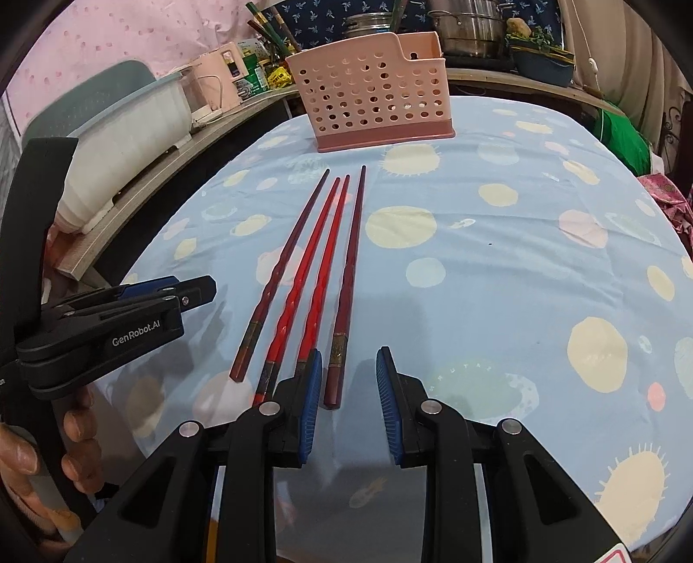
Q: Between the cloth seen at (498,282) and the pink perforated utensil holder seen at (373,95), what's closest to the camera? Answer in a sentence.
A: It's the cloth.
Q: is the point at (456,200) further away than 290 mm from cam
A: No.
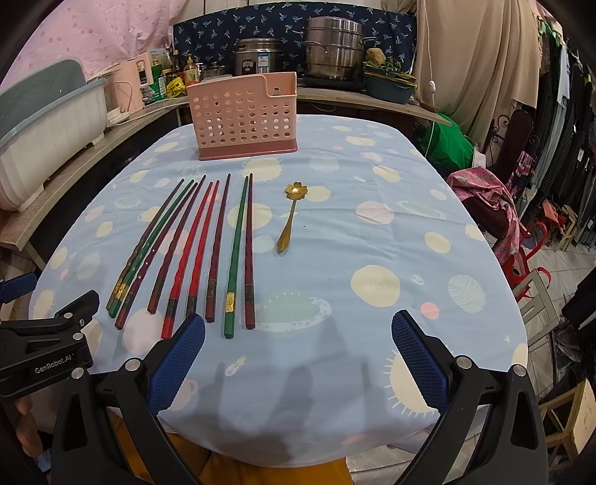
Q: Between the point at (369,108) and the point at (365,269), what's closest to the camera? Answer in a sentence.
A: It's the point at (365,269).
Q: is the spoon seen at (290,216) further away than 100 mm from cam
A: Yes.
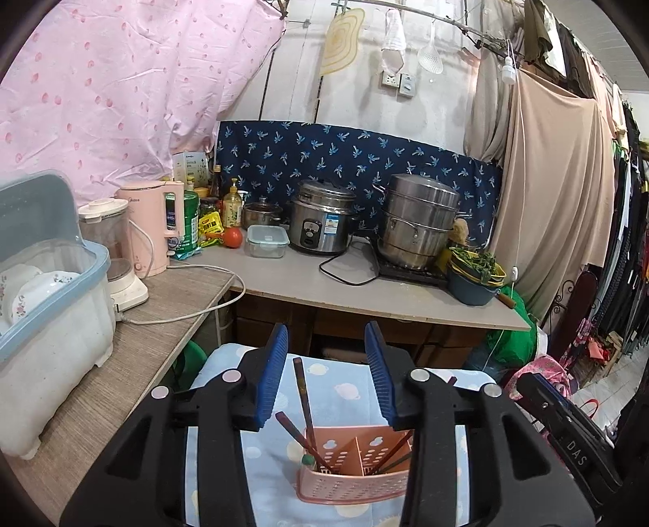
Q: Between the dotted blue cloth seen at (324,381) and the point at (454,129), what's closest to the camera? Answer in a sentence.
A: It's the dotted blue cloth seen at (324,381).
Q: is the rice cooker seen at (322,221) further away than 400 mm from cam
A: Yes.
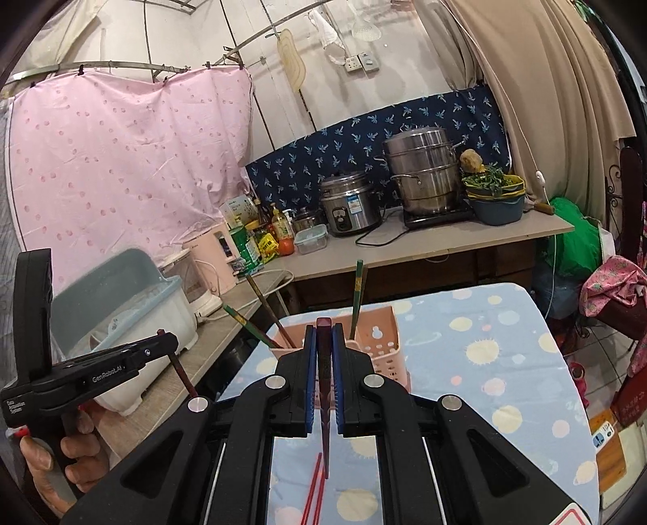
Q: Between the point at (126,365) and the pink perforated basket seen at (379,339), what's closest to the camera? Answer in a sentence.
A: It's the point at (126,365).
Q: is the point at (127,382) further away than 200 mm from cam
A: Yes.
